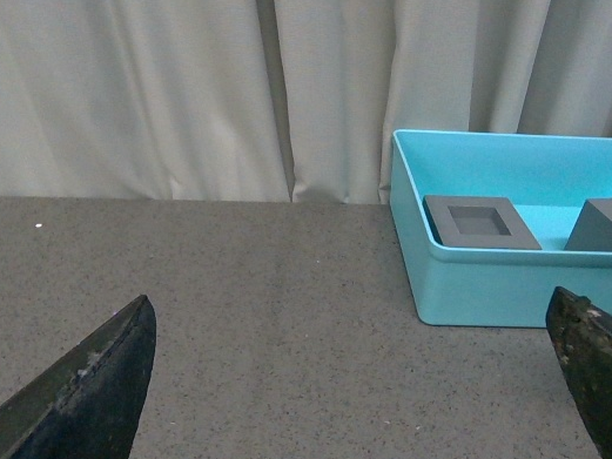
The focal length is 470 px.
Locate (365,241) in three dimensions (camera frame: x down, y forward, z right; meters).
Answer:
(0.014, 0.568, 0.072)

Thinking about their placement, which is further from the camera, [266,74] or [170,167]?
[170,167]

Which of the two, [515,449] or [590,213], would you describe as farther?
[590,213]

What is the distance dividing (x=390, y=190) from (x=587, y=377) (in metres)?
0.560

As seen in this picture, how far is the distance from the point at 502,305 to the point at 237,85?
0.365 meters

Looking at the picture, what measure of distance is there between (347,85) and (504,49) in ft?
0.611

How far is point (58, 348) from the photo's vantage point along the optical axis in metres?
0.421

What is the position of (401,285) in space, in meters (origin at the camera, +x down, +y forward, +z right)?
(0.060, 0.504, 0.102)

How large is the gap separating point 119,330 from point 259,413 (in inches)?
12.54

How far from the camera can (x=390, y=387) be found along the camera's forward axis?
0.398 meters

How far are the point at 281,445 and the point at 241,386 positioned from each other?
0.204 ft

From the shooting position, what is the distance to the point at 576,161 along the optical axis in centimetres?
60.6

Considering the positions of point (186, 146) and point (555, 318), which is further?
point (186, 146)

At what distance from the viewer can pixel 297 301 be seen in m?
0.481

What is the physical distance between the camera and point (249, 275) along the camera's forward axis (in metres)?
0.511

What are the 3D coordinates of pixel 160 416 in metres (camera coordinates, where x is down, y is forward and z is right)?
(0.147, 0.370, -0.115)

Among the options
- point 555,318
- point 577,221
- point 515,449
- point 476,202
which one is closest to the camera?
point 555,318

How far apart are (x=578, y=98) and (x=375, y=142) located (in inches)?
9.96

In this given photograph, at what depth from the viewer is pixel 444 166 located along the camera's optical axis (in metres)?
0.607

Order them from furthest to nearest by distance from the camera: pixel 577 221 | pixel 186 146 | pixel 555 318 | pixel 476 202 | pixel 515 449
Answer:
pixel 186 146
pixel 577 221
pixel 476 202
pixel 515 449
pixel 555 318

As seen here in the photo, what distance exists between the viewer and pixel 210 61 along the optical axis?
0.528 metres

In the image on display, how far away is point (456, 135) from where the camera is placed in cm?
58.4

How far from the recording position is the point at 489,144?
59.2cm
